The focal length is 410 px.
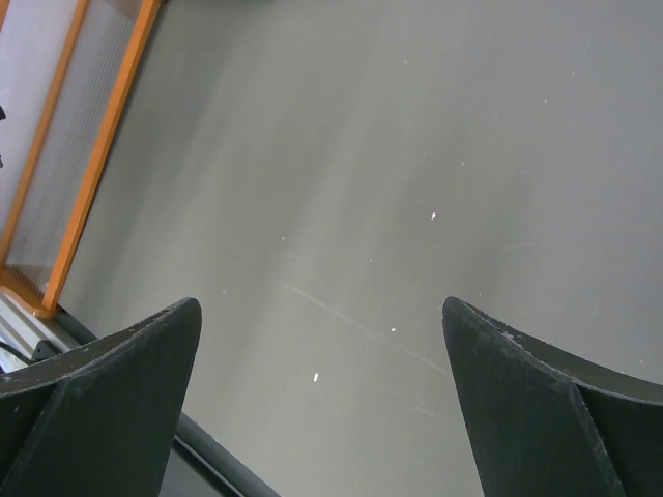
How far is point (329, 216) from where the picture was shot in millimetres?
348

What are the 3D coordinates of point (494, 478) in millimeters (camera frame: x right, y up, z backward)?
(43, -59, -105)

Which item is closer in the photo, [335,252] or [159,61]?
[335,252]

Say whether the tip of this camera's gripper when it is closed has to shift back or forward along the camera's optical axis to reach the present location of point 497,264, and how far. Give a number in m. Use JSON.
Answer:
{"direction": "forward", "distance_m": 0.131}

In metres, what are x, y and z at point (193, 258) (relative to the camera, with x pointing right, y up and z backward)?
(-0.143, -0.007, -0.418)

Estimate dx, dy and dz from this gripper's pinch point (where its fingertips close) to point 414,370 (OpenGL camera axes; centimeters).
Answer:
(6.5, -6.7, -14.8)

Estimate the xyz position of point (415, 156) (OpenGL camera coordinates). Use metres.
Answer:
(0.066, 0.075, -0.318)

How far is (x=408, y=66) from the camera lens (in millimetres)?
330

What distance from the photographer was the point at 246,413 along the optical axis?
36.3cm

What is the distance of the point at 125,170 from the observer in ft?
1.618

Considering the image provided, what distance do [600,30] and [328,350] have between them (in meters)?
0.300

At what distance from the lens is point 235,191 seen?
40.2 centimetres

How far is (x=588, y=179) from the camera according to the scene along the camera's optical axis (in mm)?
264

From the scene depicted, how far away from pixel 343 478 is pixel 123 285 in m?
0.328

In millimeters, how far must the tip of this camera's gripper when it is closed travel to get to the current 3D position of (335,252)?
193

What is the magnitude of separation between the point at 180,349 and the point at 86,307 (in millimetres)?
451

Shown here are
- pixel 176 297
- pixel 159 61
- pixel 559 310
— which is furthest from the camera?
pixel 159 61

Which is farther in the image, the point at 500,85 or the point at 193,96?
the point at 193,96

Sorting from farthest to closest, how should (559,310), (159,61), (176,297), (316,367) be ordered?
(159,61) → (176,297) → (316,367) → (559,310)

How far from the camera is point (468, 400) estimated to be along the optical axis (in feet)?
0.402

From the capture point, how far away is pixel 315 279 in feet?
1.137

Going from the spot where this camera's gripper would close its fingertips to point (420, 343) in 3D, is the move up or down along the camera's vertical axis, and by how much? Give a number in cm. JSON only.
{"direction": "down", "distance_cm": 4.7}

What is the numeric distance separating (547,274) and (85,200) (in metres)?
0.529

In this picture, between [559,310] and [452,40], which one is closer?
[559,310]

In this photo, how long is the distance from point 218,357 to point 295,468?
0.401 feet

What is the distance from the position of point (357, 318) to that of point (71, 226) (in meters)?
0.423

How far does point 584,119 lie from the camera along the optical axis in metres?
0.269
